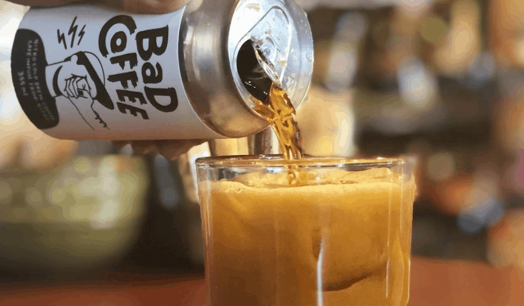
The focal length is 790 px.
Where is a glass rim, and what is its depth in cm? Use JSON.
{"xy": [296, 162], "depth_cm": 31.8}
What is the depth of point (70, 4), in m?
0.393
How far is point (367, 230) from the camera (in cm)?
31.8
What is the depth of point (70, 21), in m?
0.387
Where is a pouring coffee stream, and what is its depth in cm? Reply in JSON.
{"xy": [269, 98], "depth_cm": 36.8}
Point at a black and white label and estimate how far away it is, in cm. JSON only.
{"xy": [104, 75], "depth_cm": 37.5}
